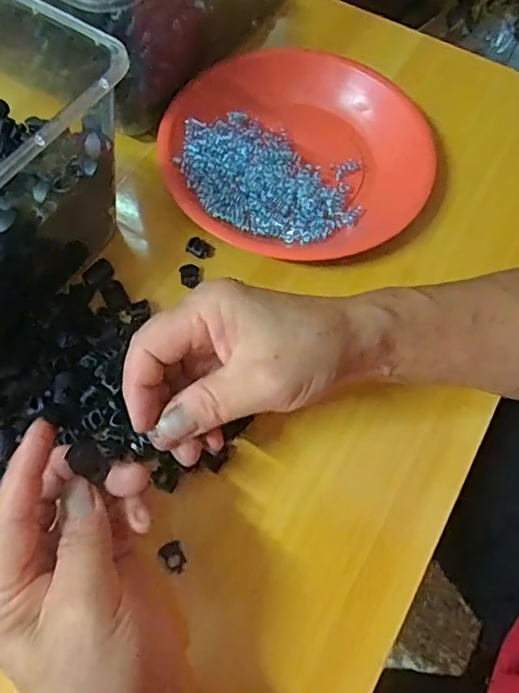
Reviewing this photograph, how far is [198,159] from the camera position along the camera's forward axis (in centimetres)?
39.4

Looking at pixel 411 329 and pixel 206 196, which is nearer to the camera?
pixel 411 329

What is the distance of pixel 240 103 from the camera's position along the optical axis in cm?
43.8

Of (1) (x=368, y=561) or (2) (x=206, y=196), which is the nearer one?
(1) (x=368, y=561)

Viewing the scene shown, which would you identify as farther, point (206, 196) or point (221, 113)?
point (221, 113)

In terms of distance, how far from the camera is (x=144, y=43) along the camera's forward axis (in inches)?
14.65

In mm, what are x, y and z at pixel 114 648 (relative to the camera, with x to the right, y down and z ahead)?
(-56, 112, 227)

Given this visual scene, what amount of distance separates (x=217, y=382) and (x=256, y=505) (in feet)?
0.35

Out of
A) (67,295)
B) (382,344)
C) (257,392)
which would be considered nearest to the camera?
(257,392)

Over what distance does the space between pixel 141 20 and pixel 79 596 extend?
35.0 centimetres

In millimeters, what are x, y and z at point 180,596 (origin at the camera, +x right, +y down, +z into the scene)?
(-42, 127, 313)

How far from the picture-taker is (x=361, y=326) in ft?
0.90

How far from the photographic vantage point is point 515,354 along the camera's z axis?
32.5cm

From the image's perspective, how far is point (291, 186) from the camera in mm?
395

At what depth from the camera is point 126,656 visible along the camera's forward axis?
22.9 cm

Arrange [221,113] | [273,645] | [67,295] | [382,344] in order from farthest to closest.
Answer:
[221,113]
[67,295]
[273,645]
[382,344]

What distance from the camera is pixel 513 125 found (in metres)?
0.51

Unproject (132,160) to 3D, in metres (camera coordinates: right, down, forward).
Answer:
(-0.101, -0.149, 0.429)

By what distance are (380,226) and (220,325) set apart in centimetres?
18.2

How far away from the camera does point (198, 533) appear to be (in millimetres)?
325

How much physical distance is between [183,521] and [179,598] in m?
0.04

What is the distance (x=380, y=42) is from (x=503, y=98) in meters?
0.12

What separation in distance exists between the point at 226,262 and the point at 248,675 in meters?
0.24
